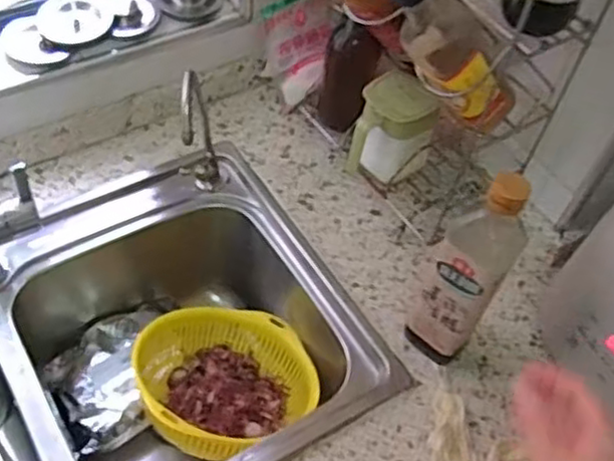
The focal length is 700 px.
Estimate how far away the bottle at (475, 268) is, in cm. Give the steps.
Opposite edges: (523, 176), (420, 351)
Real span ≈ 19.1 cm
Span in pixels = √((523 − 420)² + (351 − 176)²) = 203 px
Depth = focal length × real span / span in pixels = 700 × 19.1 / 203 = 65.9 cm
